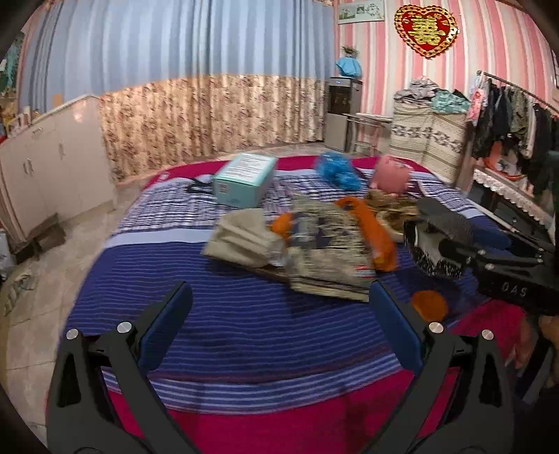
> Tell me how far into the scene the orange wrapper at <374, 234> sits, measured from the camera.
around 23.0 centimetres
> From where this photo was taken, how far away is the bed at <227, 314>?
around 17.4 centimetres
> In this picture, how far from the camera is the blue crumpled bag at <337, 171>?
around 36.2 centimetres
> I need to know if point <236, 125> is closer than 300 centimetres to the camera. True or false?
true
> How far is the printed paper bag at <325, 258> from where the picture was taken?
around 19.9 centimetres
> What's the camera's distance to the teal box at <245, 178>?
around 30.6 centimetres
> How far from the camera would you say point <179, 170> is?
around 43.4 centimetres
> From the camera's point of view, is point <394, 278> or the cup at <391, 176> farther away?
the cup at <391, 176>
